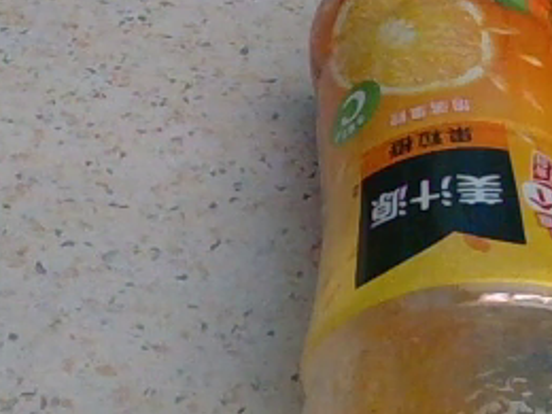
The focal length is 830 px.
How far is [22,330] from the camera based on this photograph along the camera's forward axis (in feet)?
0.613

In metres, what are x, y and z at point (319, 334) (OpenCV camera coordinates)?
(0.008, 0.024, 0.156)

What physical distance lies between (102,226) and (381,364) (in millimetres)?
99

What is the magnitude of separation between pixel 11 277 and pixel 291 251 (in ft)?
0.236

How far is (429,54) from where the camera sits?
0.186 metres

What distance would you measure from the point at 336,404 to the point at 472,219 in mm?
40

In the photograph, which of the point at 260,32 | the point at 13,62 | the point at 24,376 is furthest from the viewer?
the point at 260,32

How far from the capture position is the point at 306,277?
0.698 ft

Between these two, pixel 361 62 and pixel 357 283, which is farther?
pixel 361 62

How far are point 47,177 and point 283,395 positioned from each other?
89 mm

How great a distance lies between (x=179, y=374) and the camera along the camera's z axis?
186 millimetres

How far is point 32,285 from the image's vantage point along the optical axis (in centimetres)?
19.6

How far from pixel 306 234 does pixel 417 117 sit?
58 mm

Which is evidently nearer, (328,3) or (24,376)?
(24,376)

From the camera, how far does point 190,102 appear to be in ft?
0.828

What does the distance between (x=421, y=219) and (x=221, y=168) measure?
9.1 cm

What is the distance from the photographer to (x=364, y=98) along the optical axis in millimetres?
187

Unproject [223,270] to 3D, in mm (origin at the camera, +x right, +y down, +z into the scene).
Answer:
(-14, 16, 210)

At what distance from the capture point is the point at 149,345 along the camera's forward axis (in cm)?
19.0

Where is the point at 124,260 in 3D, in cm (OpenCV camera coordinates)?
(-3.9, 1.3, 20.7)

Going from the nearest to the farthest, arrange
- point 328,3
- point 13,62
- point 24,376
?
1. point 24,376
2. point 328,3
3. point 13,62

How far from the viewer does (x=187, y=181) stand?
0.229 m
